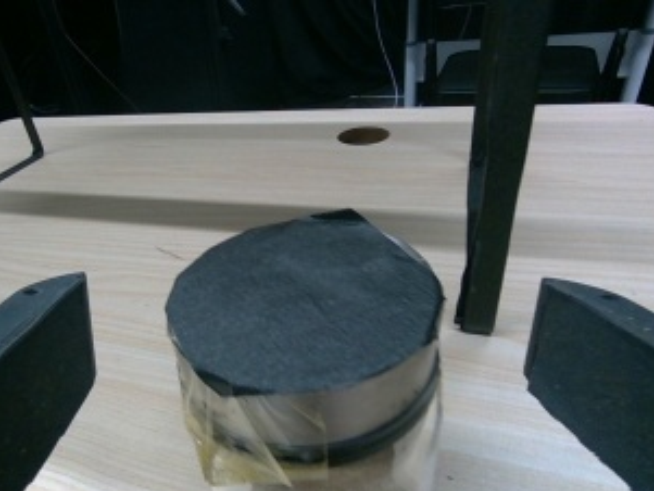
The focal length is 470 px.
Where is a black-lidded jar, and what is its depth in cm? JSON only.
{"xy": [305, 305], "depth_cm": 9.0}
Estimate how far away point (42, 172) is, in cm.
48.7
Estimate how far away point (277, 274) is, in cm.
9.9
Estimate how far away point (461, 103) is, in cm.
124.2
